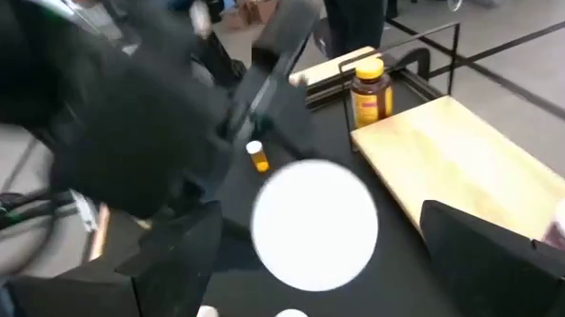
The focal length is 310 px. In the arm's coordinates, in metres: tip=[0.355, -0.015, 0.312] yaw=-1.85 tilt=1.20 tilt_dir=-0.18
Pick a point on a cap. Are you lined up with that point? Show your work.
Cap: pixel (314, 224)
Where the gripper would land, going straight down: (324, 224)
Offset right in the image: about -0.004 m
Offset up in the image: about 0.000 m
Image right, in the arm's axes = (cos(yaw), sin(yaw)) = (cos(-1.85), sin(-1.85)) = (-0.276, -0.961)
Image up, in the arm's axes = (-sin(yaw), cos(yaw)) = (0.961, -0.276)
Move = offset right * image right + offset up * image up = -0.004 * (-0.276, -0.961) + 0.000 * (0.961, -0.276) = (0.001, 0.004) m
Target = tip + move = (0.355, -0.015) + (0.001, 0.004) = (0.356, -0.011) m
Length of the move = sqrt(0.001^2 + 0.004^2) = 0.004 m
Lined up (within 0.02 m)? 0.004 < 0.02, so yes
